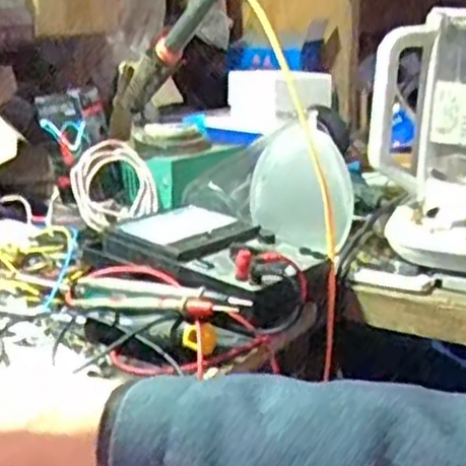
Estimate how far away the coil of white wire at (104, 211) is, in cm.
79.6
